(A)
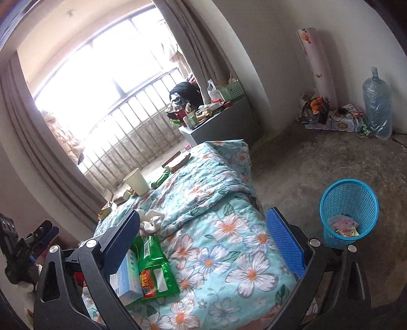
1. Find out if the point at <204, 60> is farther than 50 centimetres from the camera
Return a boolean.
True
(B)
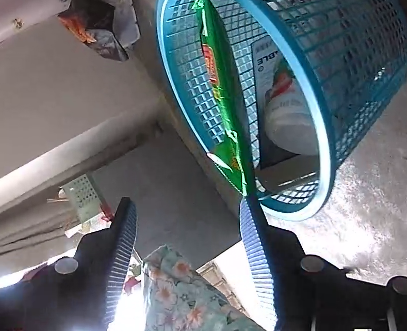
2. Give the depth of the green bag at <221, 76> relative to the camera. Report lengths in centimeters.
Roughly 20.7 centimetres.
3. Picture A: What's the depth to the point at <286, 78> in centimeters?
Roughly 108.3 centimetres.
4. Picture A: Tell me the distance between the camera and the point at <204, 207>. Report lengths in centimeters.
Roughly 33.4 centimetres.
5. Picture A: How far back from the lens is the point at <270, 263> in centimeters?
Roughly 18.2 centimetres.
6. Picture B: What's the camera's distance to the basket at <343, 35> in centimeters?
Roughly 20.4 centimetres.
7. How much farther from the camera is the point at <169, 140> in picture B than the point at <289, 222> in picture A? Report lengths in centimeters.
69.2 centimetres.
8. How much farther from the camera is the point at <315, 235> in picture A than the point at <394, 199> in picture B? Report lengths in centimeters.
8.4 centimetres.
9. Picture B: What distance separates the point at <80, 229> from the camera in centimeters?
Roughly 135.1 centimetres.
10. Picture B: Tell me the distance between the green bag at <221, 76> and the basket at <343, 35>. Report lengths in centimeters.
Roughly 9.8 centimetres.
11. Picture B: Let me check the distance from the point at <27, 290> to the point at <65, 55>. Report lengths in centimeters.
Roughly 142.7 centimetres.
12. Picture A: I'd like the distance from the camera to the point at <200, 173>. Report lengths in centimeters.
Roughly 44.1 centimetres.
